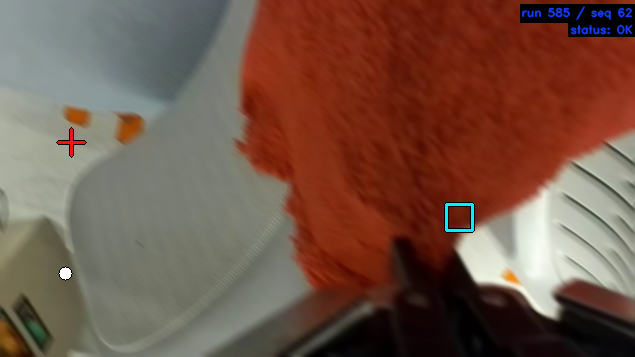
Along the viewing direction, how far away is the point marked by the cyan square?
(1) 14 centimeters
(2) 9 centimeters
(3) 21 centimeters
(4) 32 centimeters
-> 1
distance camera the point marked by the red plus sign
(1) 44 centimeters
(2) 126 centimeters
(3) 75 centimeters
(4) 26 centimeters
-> 2
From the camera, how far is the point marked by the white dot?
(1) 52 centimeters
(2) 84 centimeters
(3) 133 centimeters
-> 3
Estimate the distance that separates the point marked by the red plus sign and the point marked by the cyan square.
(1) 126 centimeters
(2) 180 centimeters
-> 1
